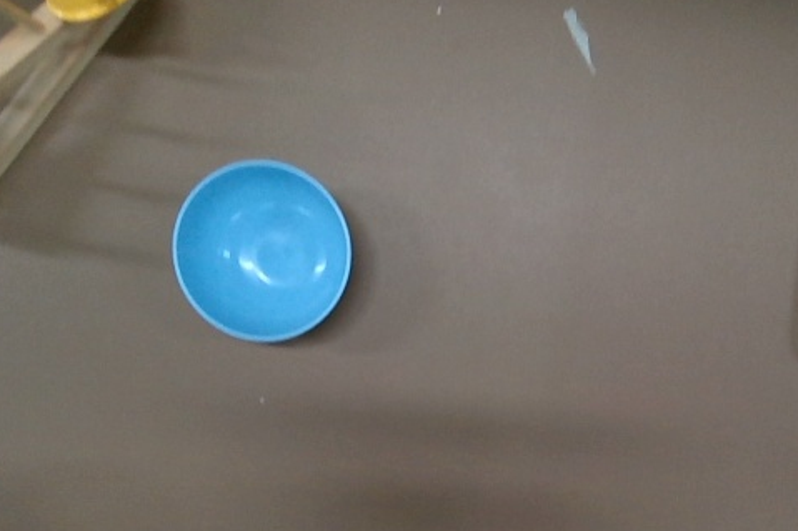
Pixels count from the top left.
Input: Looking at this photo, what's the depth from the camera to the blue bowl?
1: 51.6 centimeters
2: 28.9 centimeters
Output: 1
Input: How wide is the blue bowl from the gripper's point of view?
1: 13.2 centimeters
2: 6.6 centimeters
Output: 1
